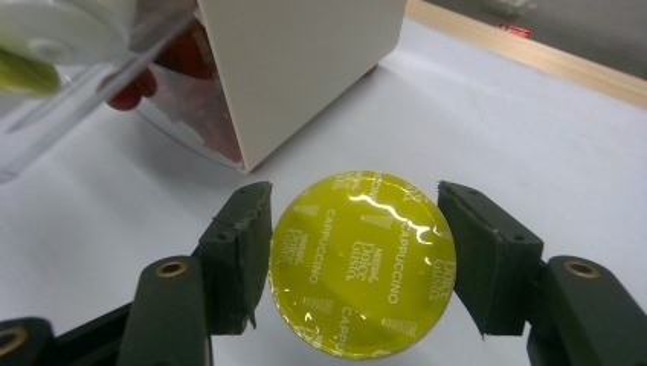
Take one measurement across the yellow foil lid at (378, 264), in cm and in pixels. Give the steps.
Actual span ~ 4.9 cm
Endpoints: (270, 264), (455, 264)
Span in pixels = 455 - 270 = 185 px
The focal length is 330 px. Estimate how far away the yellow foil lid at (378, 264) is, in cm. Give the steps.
Distance from the camera = focal length * actual span / span in pixels = 330 * 4.9 / 185 = 8.7 cm
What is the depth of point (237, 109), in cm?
14.6
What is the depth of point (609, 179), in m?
0.207
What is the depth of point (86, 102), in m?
0.100
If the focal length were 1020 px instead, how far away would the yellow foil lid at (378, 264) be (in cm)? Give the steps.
Distance from the camera = focal length * actual span / span in pixels = 1020 * 4.9 / 185 = 27.0 cm
